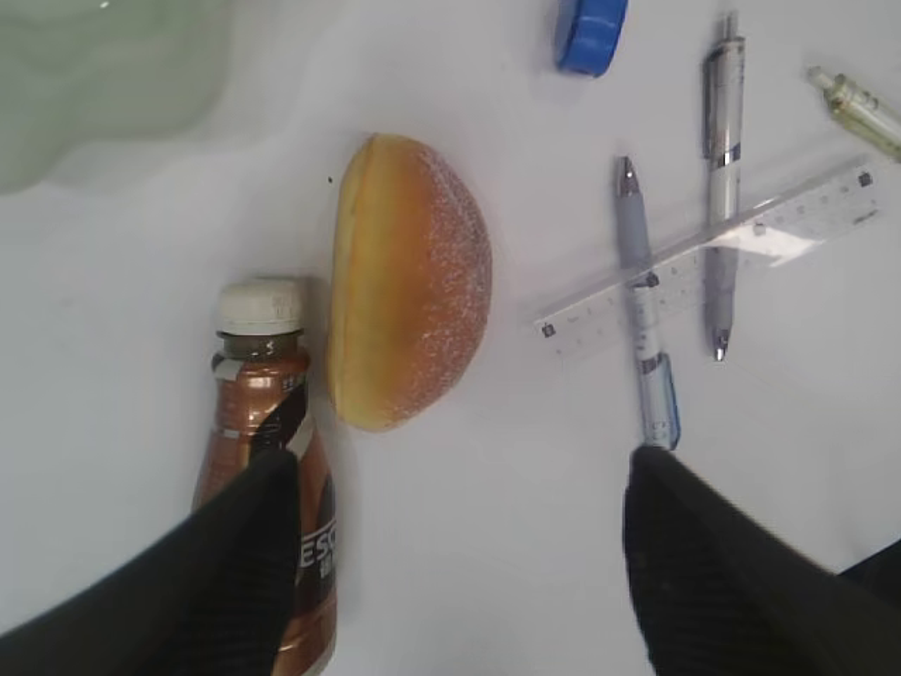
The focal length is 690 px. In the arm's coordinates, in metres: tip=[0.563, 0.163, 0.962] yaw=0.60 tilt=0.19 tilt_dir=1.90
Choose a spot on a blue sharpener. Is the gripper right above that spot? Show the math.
Blue sharpener: at (591, 31)
Going straight down, the gripper lands at: (441, 337)
Gap right in the picture ≈ 0.057 m
Gap up in the picture ≈ 0.111 m
Picture right, in the arm's axes = (cos(yaw), sin(yaw)) = (cos(0.60), sin(0.60)) = (0.825, 0.565)
Picture up, in the arm's axes = (-sin(yaw), cos(yaw)) = (-0.565, 0.825)
Move = gap right × picture right + gap up × picture up = 0.057 × (0.825, 0.565) + 0.111 × (-0.565, 0.825) = (-0.016, 0.124) m
Target = tip + move = (0.563, 0.163) + (-0.016, 0.124) = (0.547, 0.287) m
Distance to move = √((-0.016)² + 0.124²) = 0.125 m
Lined up (within 0.02 m)? 0.125 ≥ 0.02, so no
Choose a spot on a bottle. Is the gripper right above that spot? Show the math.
Bottle: at (269, 409)
Going straight down, the gripper lands at: (441, 337)
Gap right in the picture ≈ -0.065 m
Gap up in the picture ≈ -0.031 m
Picture right, in the arm's axes = (cos(yaw), sin(yaw)) = (cos(0.60), sin(0.60)) = (0.825, 0.565)
Picture up, in the arm's axes = (-sin(yaw), cos(yaw)) = (-0.565, 0.825)
Move = gap right × picture right + gap up × picture up = -0.065 × (0.825, 0.565) + (-0.031) × (-0.565, 0.825) = (-0.036, -0.062) m
Target = tip + move = (0.563, 0.163) + (-0.036, -0.062) = (0.527, 0.101) m
Distance to move = √((-0.036)² + (-0.062)²) = 0.072 m
Lined up (within 0.02 m)? 0.072 ≥ 0.02, so no
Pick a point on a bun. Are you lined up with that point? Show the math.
Bun: at (410, 282)
Going straight down, the gripper lands at: (441, 337)
Gap right in the picture ≈ -0.010 m
Gap up in the picture ≈ 0.020 m
Picture right, in the arm's axes = (cos(yaw), sin(yaw)) = (cos(0.60), sin(0.60)) = (0.825, 0.565)
Picture up, in the arm's axes = (-sin(yaw), cos(yaw)) = (-0.565, 0.825)
Move = gap right × picture right + gap up × picture up = -0.010 × (0.825, 0.565) + 0.020 × (-0.565, 0.825) = (-0.020, 0.011) m
Target = tip + move = (0.563, 0.163) + (-0.020, 0.011) = (0.543, 0.174) m
Distance to move = √((-0.020)² + 0.011²) = 0.023 m
Lined up (within 0.02 m)? 0.023 ≥ 0.02, so no
